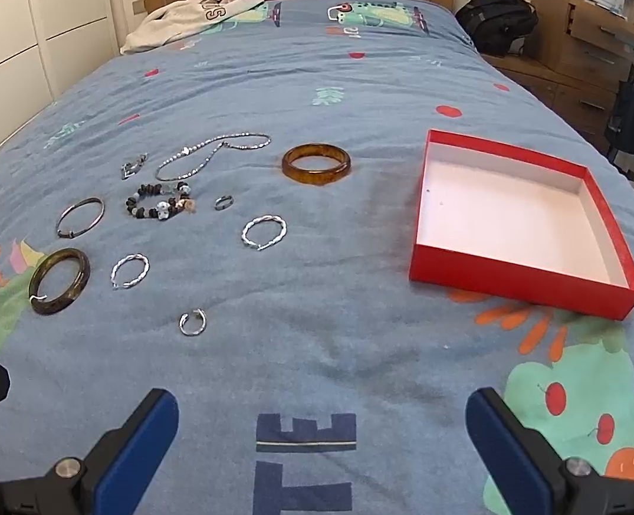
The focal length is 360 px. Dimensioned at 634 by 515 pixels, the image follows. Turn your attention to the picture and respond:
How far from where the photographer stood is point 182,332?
0.818 feet

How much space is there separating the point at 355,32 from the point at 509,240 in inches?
41.95

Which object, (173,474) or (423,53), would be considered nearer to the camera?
(173,474)

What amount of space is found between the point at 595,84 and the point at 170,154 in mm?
1892

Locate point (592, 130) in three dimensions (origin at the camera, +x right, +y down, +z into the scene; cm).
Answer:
(143.1, -70.3, 140.9)

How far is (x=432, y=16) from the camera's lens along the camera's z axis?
3.817 ft

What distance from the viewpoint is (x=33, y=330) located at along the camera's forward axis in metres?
0.25

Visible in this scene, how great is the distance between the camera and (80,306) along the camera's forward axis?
27.1 centimetres

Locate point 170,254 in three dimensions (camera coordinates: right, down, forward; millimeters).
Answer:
(-131, -4, 308)

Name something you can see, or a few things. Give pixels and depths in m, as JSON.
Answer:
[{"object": "red box", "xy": [521, 219], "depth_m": 0.325}]

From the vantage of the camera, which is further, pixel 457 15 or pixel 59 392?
pixel 457 15

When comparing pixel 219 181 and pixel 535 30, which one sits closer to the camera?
pixel 219 181

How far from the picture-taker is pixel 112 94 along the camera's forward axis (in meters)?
0.71

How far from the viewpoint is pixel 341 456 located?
0.609ft

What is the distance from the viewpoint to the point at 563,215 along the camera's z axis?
328 mm

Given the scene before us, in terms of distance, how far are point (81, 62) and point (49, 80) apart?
272mm

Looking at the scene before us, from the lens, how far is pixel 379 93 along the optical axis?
0.59 m

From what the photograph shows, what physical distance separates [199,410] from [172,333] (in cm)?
6.7
